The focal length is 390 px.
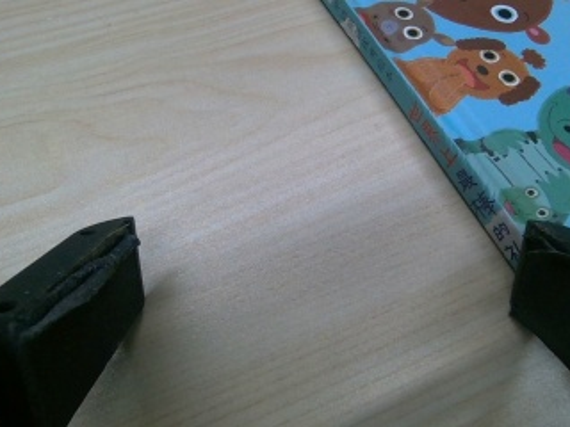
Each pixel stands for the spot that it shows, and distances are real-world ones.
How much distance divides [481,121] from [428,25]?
43 mm

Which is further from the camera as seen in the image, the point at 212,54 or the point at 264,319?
the point at 212,54

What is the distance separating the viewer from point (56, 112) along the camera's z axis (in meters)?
0.126

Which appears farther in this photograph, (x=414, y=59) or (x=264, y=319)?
(x=414, y=59)

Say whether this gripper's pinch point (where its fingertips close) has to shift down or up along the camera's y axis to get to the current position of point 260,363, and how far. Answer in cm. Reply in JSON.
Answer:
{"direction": "down", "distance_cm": 2.8}

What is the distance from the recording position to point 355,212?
0.353ft

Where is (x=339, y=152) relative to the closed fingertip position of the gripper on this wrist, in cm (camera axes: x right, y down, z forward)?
(0.4, -2.6, 0.4)

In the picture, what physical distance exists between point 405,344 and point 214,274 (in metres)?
0.050

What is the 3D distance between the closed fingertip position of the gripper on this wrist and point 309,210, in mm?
11

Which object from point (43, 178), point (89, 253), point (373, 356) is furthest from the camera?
point (43, 178)

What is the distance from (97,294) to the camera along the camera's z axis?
6.7 centimetres

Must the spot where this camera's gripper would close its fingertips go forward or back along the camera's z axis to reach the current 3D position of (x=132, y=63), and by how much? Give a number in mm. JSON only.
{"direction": "forward", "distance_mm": 22}

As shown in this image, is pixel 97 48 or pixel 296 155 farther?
pixel 97 48

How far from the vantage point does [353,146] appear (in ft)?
0.386

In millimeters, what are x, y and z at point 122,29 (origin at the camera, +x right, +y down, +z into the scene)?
(-60, -68, 143)

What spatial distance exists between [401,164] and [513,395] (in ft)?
0.214

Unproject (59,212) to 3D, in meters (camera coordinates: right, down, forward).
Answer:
(-0.063, 0.000, 0.110)

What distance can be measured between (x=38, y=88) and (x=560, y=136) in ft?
0.527

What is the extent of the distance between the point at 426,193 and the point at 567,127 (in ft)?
0.134

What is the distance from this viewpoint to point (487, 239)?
0.339 feet

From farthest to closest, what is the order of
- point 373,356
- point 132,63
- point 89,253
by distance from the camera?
point 132,63 → point 373,356 → point 89,253

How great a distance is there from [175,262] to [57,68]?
0.285 feet

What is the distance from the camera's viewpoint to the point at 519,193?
9.4 centimetres

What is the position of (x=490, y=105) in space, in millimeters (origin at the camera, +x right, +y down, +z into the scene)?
(58, -30, 106)

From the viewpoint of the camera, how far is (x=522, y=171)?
9.6 cm

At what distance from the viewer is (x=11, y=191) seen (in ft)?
0.371

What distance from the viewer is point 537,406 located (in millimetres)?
85
